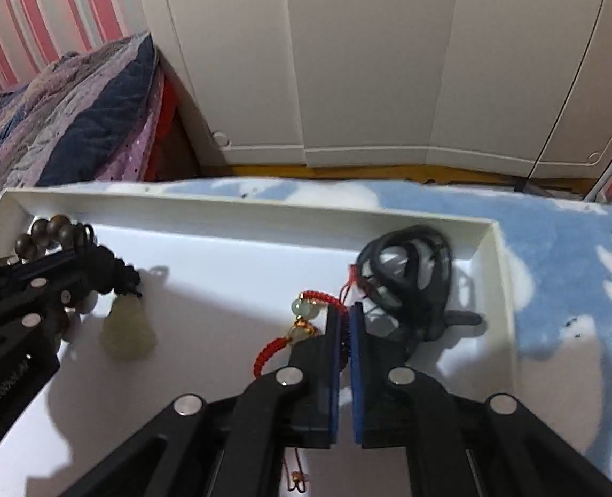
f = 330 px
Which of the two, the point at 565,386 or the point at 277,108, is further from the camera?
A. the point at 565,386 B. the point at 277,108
B. the point at 277,108
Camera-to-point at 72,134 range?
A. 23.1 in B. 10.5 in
A. 23.1 in
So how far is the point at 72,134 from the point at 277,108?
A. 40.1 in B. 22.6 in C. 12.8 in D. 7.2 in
B. 22.6 in
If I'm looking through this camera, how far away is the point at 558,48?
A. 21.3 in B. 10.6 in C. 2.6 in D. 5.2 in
A. 21.3 in
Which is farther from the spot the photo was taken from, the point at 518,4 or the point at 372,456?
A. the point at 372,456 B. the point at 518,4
B. the point at 518,4
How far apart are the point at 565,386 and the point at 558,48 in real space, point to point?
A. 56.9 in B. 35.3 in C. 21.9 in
B. 35.3 in
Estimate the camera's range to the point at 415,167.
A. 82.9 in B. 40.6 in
B. 40.6 in
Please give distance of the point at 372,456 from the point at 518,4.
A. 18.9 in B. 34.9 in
B. 34.9 in
